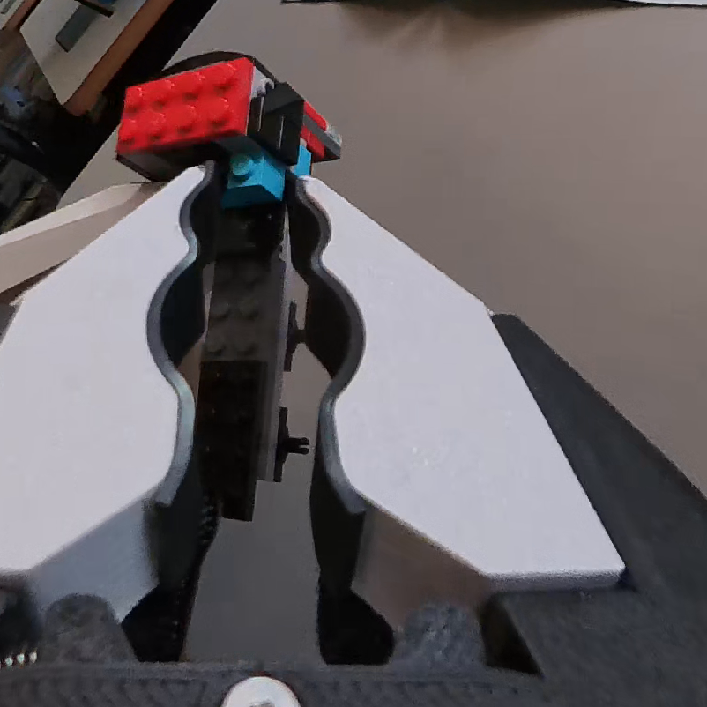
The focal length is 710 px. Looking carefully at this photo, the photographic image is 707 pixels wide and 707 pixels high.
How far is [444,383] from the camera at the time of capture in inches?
3.48

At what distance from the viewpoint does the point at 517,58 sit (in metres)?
0.294

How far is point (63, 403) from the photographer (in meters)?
0.079

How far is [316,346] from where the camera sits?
112mm

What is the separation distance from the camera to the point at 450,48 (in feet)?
1.079
